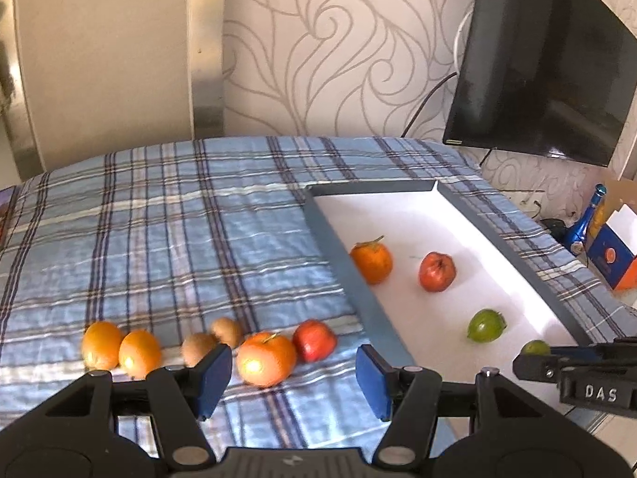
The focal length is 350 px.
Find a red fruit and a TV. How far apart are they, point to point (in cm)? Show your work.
Red fruit: at (314, 340), depth ≈ 23.2 cm
TV: at (542, 71), depth ≈ 56.0 cm
Gap in the image plane ≈ 77.0 cm
Depth gap = 56.0 - 23.2 = 32.8 cm
Total distance = √(gap in the image plane² + depth gap²) = √(77.0² + 32.8²) = 83.7 cm
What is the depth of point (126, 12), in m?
0.365
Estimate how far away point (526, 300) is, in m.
0.279
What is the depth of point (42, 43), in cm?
33.9
